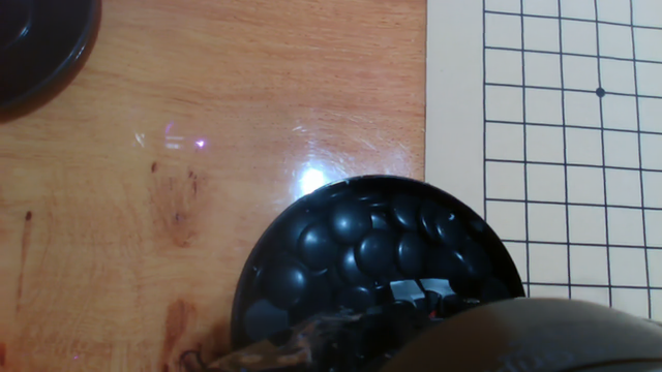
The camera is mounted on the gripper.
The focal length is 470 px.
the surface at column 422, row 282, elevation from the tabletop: 3.6 centimeters
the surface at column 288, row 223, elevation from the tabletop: 4.1 centimeters
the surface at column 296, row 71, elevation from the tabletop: 0.0 centimeters
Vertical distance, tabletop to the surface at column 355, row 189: 4.0 centimeters
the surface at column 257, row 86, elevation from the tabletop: 0.0 centimeters
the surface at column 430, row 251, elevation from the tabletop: 3.7 centimeters
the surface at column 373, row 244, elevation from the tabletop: 3.6 centimeters
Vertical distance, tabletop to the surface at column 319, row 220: 3.6 centimeters
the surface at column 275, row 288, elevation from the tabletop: 3.5 centimeters
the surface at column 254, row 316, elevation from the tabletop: 3.6 centimeters
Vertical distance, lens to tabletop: 25.3 centimeters
